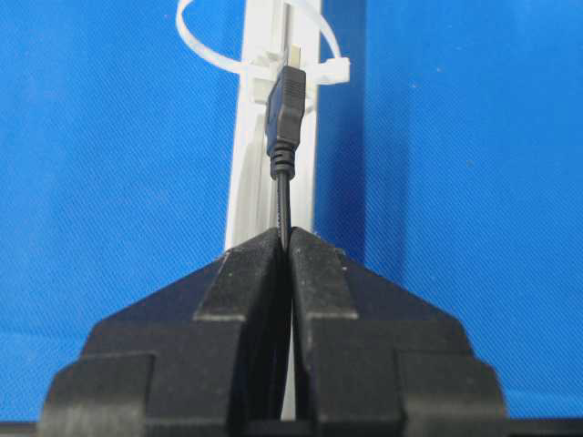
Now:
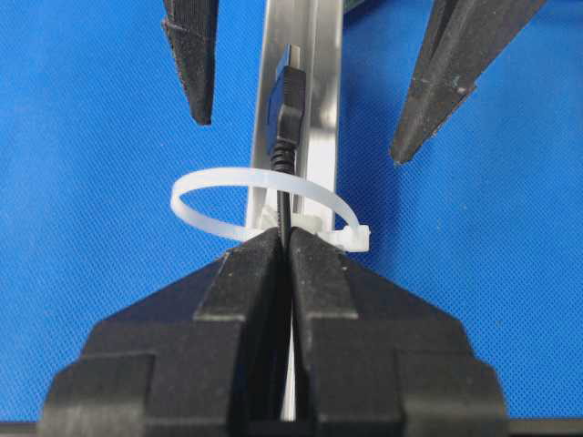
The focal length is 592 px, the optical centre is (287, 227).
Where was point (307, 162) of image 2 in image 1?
[295, 23]
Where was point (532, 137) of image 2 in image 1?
[498, 12]
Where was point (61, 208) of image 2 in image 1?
[76, 71]
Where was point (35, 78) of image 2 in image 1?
out of view
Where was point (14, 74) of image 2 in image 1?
out of view
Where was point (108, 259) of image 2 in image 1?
[119, 114]
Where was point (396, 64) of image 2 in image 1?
out of view
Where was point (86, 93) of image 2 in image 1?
out of view
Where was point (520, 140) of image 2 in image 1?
[487, 15]
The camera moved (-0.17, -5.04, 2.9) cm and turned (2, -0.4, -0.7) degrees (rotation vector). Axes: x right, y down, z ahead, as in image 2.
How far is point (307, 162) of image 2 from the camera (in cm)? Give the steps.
Match in image 1: (295, 23)
Lens distortion: small
With the camera's turn undone = (295, 23) rotated by (-2, 0.4, 0.7) degrees = (301, 46)
Parallax in y = 46 - 162 = -116 px
Pixels from centre = 46 - 227 = -181 px
Depth = (focal length · move down - pixels from centre · move ahead) / parallax = (592 · (-5.04) - (-181) · 2.9) / (-116) = (-2983.68 - (-524.9)) / (-116) = -2458.78 / (-116) = 21.2 cm
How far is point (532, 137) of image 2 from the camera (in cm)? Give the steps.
Match in image 1: (498, 12)
Lens distortion: small
With the camera's turn undone = (498, 12) rotated by (-2, 0.4, 0.7) degrees = (503, 37)
Parallax in y = 37 - 137 = -100 px
Pixels from centre = 37 - 227 = -190 px
Depth = (focal length · move down - pixels from centre · move ahead) / parallax = (592 · (-5.04) - (-190) · 2.9) / (-100) = (-2983.68 - (-551)) / (-100) = -2432.68 / (-100) = 24.3 cm
